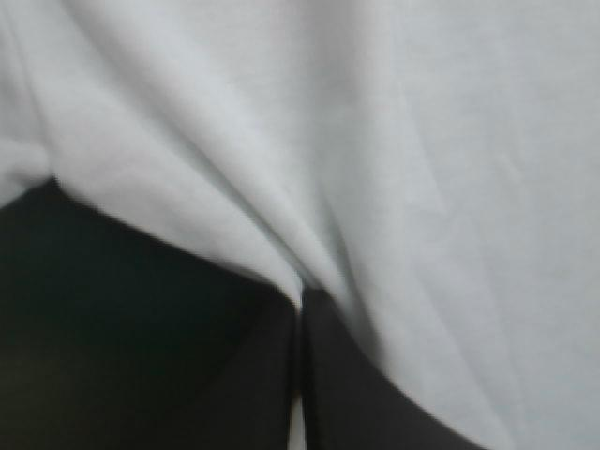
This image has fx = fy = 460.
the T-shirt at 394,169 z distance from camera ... 4.7in
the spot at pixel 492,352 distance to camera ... 5.6in
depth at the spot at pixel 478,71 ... 5.1in
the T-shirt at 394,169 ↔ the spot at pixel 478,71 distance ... 1.5in
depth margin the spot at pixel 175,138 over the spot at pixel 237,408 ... 1.6in
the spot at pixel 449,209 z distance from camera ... 5.2in
